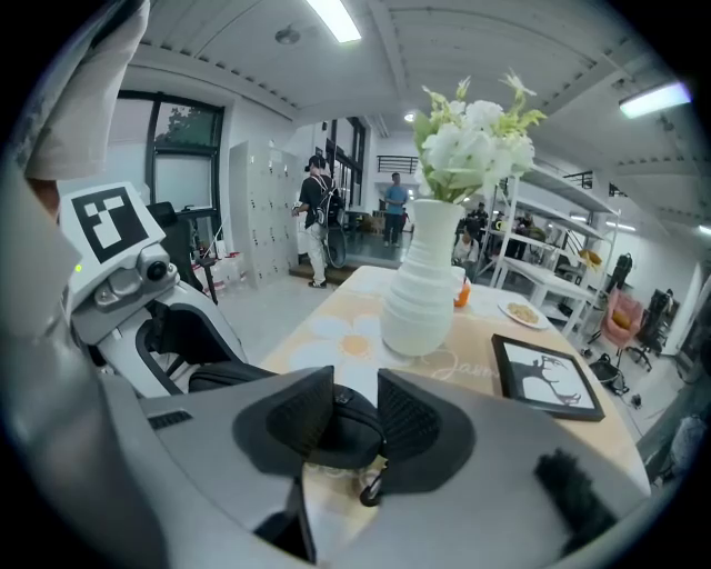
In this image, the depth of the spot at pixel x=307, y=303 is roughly 1.81 m.
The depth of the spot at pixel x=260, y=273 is 2.05 m.
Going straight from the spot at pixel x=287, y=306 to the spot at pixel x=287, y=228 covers 1.31 m.
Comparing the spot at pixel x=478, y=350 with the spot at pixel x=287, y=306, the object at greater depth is the spot at pixel x=287, y=306.
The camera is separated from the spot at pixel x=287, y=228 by 2.36 m.
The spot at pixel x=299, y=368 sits 0.20 m from the camera.
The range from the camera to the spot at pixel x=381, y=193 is 4.46 m.
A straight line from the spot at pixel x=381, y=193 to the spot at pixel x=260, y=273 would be 4.01 m long.
